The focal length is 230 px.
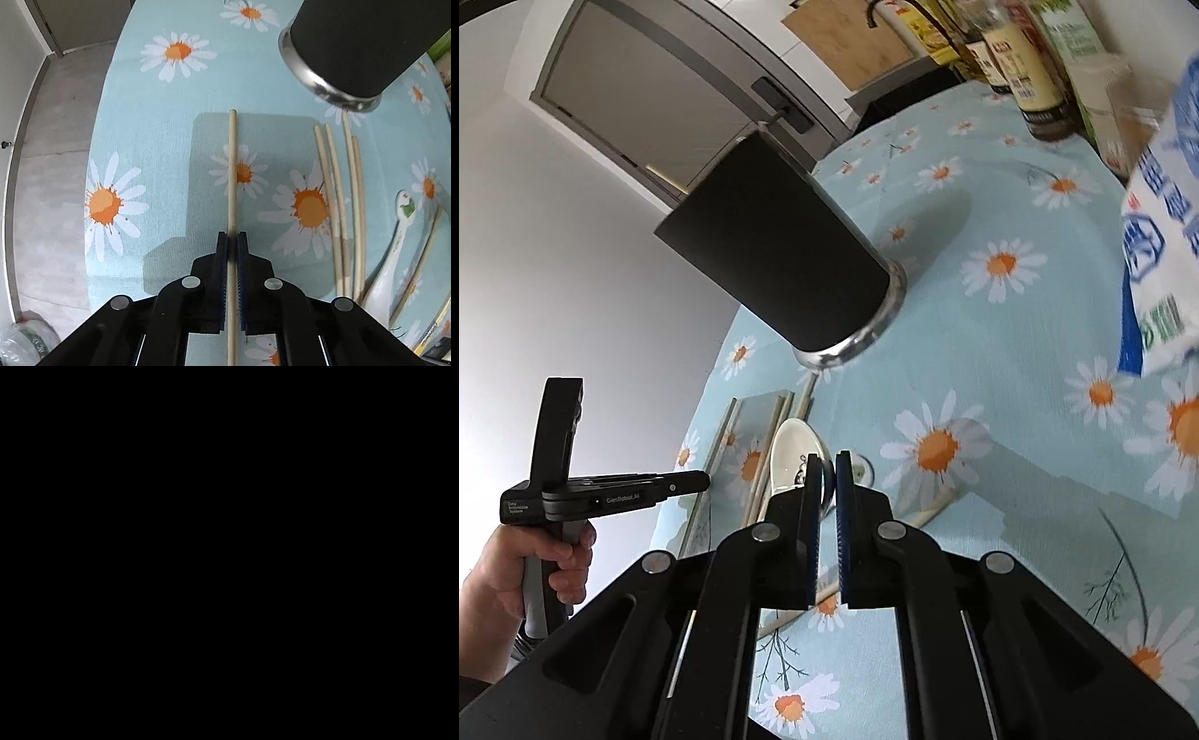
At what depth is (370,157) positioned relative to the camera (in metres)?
0.162

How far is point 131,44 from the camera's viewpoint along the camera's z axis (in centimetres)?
16.2

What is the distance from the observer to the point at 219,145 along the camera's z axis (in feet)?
0.485

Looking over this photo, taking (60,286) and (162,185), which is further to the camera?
(60,286)

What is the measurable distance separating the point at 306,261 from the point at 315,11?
18.0 centimetres

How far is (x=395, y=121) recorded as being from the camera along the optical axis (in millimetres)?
179

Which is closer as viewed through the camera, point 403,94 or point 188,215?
point 188,215

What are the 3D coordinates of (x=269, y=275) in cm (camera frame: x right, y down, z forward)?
(1.8, 3.7, 8.5)

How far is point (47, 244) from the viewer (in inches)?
34.71

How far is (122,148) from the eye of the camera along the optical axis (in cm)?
14.0

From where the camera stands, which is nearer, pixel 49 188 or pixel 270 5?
pixel 270 5

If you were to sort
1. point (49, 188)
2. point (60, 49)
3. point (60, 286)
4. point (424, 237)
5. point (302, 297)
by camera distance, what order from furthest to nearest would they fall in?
1. point (60, 49)
2. point (49, 188)
3. point (60, 286)
4. point (424, 237)
5. point (302, 297)

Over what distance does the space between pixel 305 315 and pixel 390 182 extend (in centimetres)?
16.0

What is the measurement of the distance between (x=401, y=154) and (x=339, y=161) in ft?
0.277

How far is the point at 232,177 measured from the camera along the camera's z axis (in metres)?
0.144

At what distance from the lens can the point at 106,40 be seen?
1154 millimetres

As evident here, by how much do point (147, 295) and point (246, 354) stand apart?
0.241 feet

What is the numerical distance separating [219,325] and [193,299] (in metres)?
0.014

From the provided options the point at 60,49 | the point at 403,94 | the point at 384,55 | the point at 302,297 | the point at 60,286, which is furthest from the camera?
the point at 60,49

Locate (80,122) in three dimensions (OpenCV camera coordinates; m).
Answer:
(-0.804, -0.335, 1.048)

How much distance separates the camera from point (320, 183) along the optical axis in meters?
0.150

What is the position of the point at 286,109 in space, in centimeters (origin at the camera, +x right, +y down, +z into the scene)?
(4.6, -5.5, 16.2)

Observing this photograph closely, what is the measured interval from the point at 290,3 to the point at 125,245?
0.302 m
